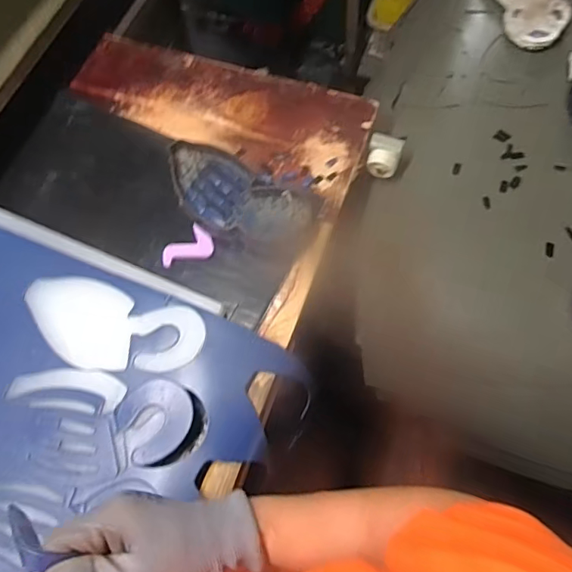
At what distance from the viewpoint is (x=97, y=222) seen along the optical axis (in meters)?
0.668

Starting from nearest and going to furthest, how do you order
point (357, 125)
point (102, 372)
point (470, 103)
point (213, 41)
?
point (102, 372)
point (357, 125)
point (470, 103)
point (213, 41)

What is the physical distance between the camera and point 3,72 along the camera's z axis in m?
0.651

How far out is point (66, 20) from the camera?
723mm

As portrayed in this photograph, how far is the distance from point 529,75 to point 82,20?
2.379ft

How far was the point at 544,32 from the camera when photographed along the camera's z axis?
81.4 cm

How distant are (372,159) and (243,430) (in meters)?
0.433

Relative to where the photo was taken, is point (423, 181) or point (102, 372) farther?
point (423, 181)

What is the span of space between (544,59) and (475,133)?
19.9 cm

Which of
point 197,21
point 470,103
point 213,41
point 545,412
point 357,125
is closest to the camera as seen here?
point 545,412

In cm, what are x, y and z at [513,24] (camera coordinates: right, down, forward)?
(39.1, -44.9, 84.2)

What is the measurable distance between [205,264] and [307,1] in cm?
150.3

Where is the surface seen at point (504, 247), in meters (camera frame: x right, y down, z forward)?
(0.314, -0.056, 0.705)

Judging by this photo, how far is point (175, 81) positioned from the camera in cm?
77.1

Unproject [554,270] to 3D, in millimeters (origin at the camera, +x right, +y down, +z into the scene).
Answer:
(375, -22, 684)

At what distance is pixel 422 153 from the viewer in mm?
782

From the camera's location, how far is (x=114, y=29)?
0.842 metres

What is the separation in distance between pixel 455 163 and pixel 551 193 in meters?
0.144

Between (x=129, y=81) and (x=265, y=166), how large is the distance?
11.06 inches

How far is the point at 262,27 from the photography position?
190.5 cm

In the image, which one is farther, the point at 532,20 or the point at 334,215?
the point at 532,20

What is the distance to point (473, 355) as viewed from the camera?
684mm

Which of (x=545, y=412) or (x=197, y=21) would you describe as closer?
(x=545, y=412)
